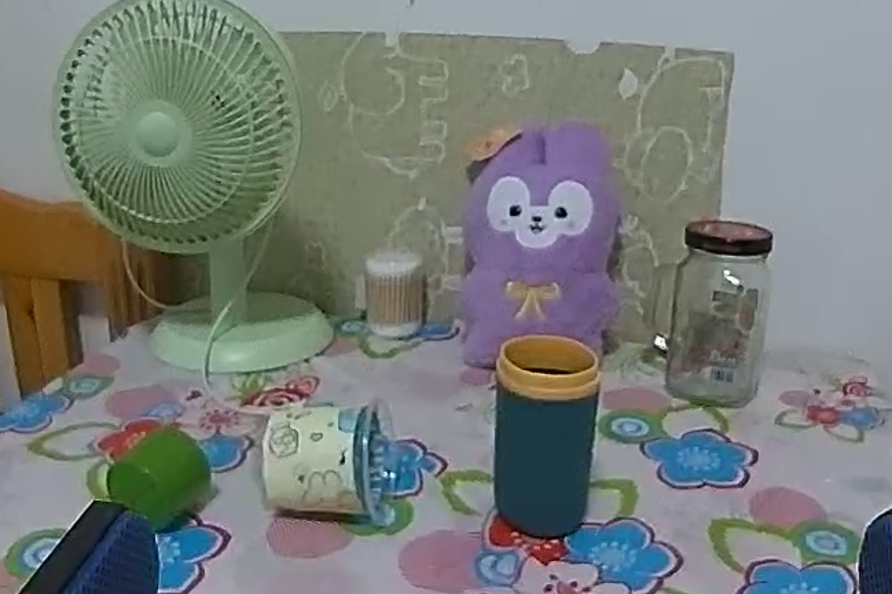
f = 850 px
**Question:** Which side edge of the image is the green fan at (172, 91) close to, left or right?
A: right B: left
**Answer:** B

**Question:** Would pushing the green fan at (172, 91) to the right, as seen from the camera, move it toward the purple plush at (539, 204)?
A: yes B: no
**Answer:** A

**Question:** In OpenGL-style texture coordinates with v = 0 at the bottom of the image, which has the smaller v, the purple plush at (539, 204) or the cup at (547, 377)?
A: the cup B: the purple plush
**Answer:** A

